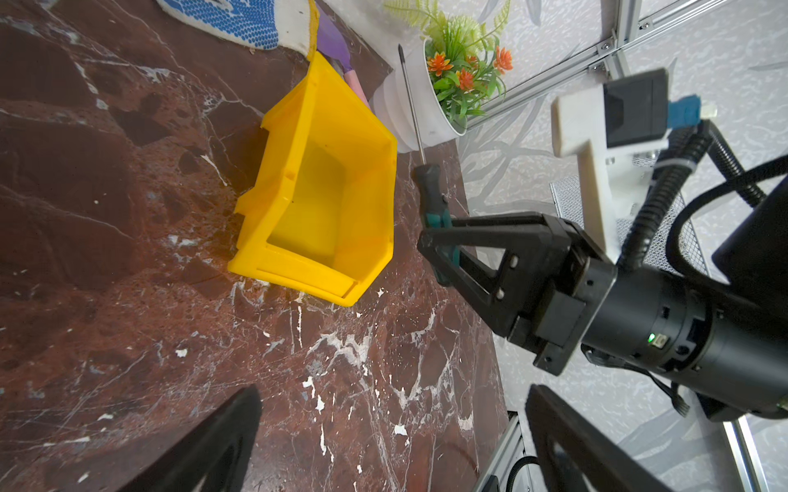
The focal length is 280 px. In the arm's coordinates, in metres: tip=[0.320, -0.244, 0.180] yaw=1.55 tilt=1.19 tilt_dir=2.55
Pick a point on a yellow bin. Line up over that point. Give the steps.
Yellow bin: pixel (316, 240)
Going straight down, the gripper lands at: (193, 390)
Offset right in the picture ≈ 0.080 m
Offset up in the picture ≈ 0.134 m
Picture right, in the arm's axes = (cos(yaw), sin(yaw)) = (cos(1.55), sin(1.55)) = (0.021, 1.000)
Picture up, in the arm's axes = (-sin(yaw), cos(yaw)) = (-1.000, 0.021)
Move = offset right · picture right + offset up · picture up = 0.080 · (0.021, 1.000) + 0.134 · (-1.000, 0.021) = (-0.132, 0.083) m
Target = tip + move = (0.320, -0.244) + (-0.132, 0.083) = (0.188, -0.161) m
Length of the move = √((-0.132)² + 0.083²) = 0.156 m
Lined up already (within 0.02 m)? 0.156 ≥ 0.02, so no
